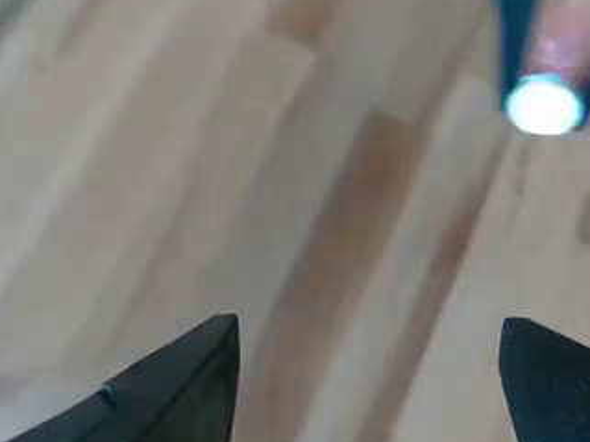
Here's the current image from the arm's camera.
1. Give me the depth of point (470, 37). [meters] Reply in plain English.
In this image, the depth of point (470, 37) is roughly 0.381m.
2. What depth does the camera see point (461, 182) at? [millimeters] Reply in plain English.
Point (461, 182) sits 352mm from the camera.
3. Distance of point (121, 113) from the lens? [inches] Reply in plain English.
Looking through the camera, point (121, 113) is about 14.1in away.
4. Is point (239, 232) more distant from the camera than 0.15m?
Yep.
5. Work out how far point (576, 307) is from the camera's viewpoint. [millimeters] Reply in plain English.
In camera coordinates, point (576, 307) has a depth of 332mm.
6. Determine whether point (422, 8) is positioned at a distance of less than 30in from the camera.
Yep.
